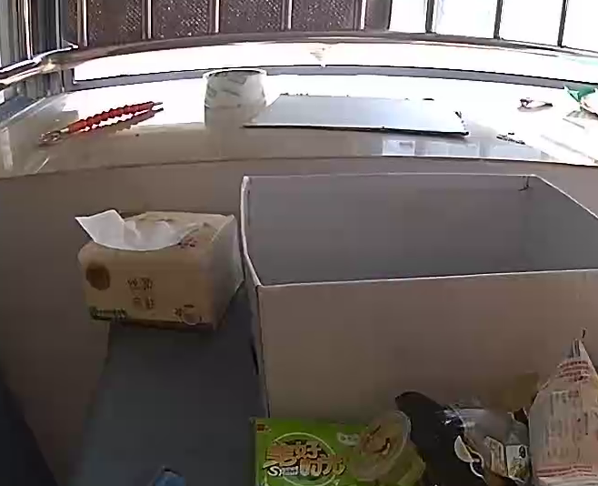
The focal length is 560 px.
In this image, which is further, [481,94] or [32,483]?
[481,94]

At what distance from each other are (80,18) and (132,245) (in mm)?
670

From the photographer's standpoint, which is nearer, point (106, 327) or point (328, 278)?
point (328, 278)

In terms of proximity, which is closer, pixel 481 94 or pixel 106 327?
pixel 106 327

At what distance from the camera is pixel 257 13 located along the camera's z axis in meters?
0.941

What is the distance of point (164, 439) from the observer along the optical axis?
0.381 m

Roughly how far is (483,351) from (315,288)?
5.03 inches

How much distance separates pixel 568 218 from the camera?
0.471 meters

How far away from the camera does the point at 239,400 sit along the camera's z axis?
0.417m

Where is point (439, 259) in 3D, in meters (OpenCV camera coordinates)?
(0.142, 0.017, 0.556)

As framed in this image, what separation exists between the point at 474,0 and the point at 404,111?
1.114 feet

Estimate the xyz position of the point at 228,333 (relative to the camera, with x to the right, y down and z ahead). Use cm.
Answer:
(-6.5, 8.0, 50.1)

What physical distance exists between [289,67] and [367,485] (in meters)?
0.892

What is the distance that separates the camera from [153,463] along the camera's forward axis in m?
0.360

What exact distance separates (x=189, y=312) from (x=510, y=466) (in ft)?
1.026

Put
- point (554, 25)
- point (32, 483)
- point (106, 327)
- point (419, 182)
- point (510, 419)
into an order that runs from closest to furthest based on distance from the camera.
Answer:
point (510, 419) → point (419, 182) → point (106, 327) → point (32, 483) → point (554, 25)

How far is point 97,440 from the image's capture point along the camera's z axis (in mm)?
382

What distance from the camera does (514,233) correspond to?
1.798 ft

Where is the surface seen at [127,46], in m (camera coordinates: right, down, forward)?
(-0.325, -0.357, 0.951)

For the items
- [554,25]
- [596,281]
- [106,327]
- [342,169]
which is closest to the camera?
[596,281]

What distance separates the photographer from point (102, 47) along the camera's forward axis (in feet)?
3.132

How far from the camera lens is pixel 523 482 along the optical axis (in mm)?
267

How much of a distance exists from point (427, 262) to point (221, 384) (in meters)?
0.246
